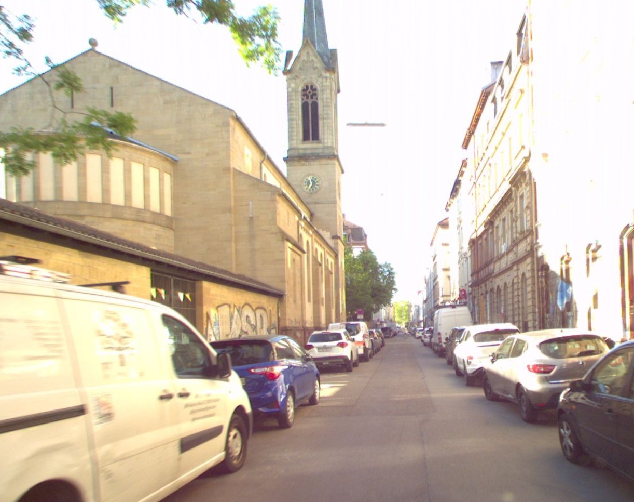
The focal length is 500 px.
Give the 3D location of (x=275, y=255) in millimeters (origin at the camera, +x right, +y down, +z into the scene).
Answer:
(-1981, 338, 27742)

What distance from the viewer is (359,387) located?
41.9 ft

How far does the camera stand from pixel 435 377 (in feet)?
48.1

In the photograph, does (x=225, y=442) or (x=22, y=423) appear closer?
(x=22, y=423)

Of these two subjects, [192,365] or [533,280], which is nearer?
[192,365]

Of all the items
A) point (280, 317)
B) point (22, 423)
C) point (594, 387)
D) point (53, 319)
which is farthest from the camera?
point (280, 317)

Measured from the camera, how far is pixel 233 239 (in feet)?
92.0

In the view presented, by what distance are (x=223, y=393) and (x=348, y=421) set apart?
314 cm

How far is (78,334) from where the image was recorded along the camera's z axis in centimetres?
350

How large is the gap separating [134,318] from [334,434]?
3.93m

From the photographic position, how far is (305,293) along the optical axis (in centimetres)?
3229

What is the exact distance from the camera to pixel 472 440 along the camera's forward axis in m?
6.25

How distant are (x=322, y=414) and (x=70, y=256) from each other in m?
5.98

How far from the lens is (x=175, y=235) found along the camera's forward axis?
93.1 feet

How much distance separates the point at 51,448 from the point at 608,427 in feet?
13.6

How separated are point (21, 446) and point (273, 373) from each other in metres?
5.26

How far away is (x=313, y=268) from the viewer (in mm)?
38286

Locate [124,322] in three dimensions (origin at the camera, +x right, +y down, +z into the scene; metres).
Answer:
(-1.41, 0.55, 4.04)

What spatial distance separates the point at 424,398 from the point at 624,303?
6.42 meters

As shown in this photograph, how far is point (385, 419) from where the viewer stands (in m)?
8.03

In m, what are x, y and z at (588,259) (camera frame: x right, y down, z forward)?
(8.58, 0.20, 14.83)

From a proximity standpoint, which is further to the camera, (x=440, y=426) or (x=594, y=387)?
(x=440, y=426)

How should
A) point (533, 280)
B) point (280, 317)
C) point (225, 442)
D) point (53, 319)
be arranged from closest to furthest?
point (53, 319) → point (225, 442) → point (533, 280) → point (280, 317)
